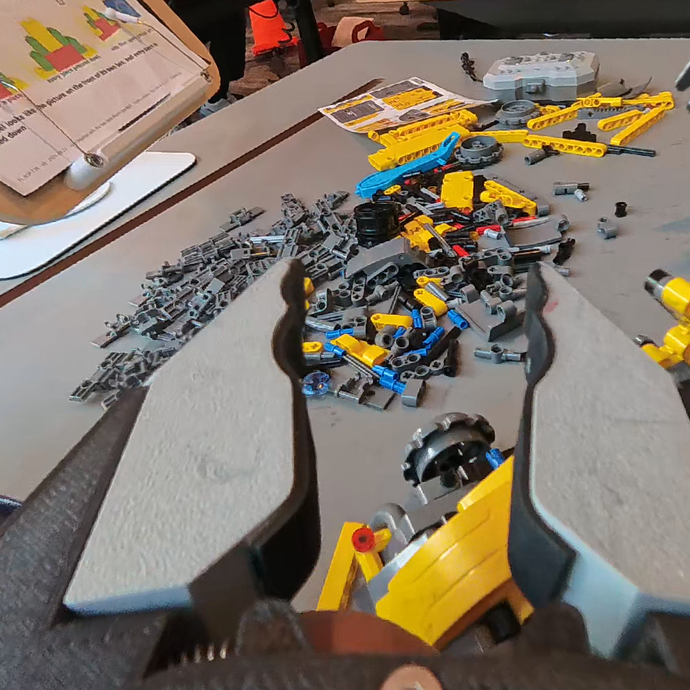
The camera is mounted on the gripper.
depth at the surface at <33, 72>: 17.0 in
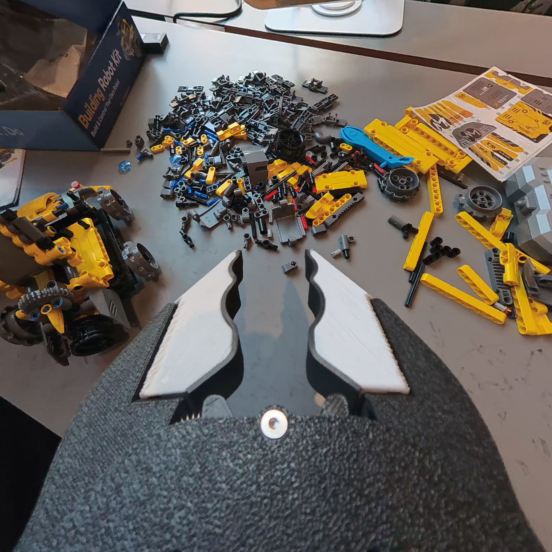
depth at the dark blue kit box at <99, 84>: 11.8 in
